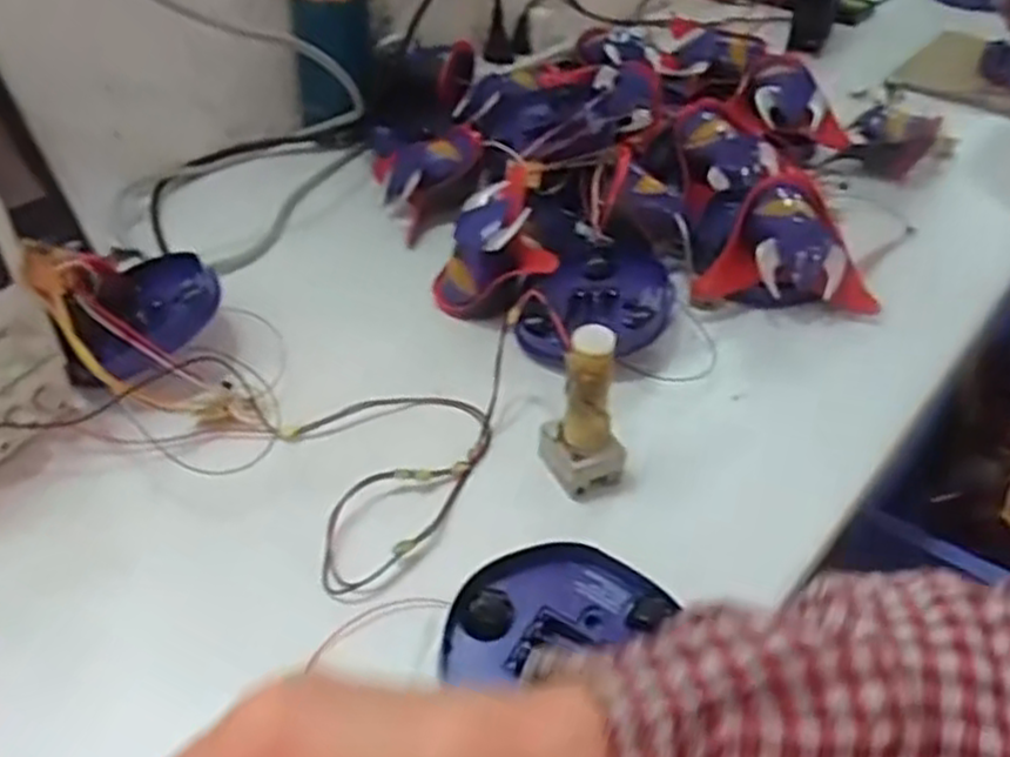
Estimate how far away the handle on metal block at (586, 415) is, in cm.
46.2
